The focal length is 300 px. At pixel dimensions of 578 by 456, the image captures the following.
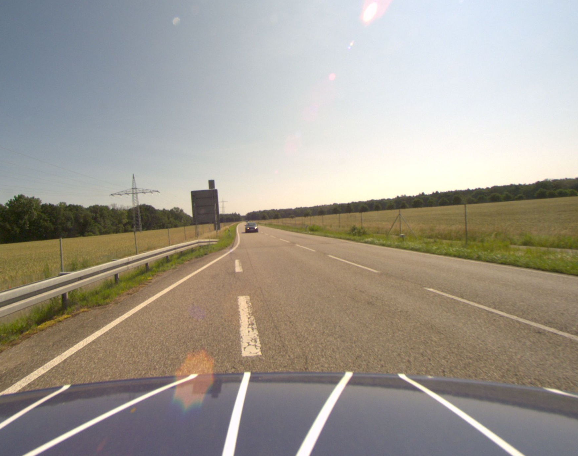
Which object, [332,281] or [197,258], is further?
[197,258]

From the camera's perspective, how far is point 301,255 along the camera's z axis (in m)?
15.8

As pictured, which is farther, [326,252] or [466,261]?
[326,252]

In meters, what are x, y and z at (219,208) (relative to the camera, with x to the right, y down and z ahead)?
(-6.99, -2.00, 28.97)

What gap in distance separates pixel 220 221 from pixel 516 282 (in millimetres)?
24088

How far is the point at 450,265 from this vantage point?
38.9 ft

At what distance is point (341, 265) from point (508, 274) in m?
5.00

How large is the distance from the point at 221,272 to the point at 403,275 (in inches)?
229

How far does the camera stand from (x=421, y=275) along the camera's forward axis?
10149mm

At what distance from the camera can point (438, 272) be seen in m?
10.6

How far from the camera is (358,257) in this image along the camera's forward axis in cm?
1474

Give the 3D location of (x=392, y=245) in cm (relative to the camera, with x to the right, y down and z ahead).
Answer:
(606, 104, 1942)

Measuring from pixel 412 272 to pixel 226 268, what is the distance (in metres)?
6.22

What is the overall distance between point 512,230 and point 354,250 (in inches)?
457

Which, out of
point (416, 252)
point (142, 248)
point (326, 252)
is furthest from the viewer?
point (142, 248)

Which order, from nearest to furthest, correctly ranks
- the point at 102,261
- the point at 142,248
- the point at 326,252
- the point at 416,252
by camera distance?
the point at 416,252, the point at 326,252, the point at 102,261, the point at 142,248

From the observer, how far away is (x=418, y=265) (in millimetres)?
12142

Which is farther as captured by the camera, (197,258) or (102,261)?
(102,261)

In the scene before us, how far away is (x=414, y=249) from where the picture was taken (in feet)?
49.8

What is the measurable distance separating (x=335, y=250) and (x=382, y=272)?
747 cm

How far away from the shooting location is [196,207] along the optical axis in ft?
93.5

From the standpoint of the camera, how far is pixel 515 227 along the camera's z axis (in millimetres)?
23566

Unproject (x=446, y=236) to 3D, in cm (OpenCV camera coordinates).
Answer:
(1030, 55, 2197)
